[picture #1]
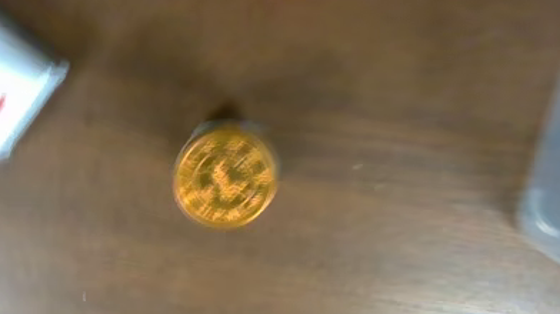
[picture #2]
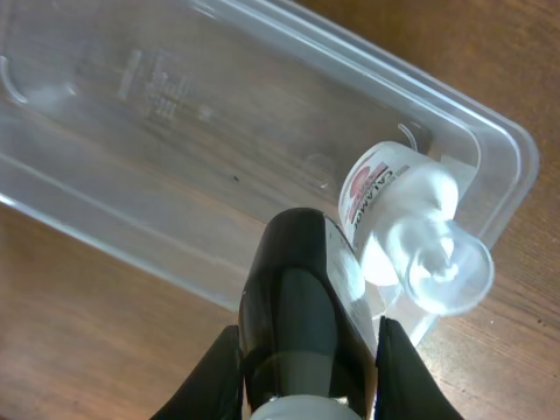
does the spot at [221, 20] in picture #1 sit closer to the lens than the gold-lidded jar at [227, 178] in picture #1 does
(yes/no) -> No
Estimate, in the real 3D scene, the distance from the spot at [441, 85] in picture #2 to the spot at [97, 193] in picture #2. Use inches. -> 9.9
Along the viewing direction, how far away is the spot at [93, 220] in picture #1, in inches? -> 8.9
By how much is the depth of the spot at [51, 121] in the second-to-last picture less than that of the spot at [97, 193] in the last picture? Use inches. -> 2.5
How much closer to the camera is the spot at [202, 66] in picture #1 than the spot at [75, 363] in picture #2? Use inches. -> 4.2
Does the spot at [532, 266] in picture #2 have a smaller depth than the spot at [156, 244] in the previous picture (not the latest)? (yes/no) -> No
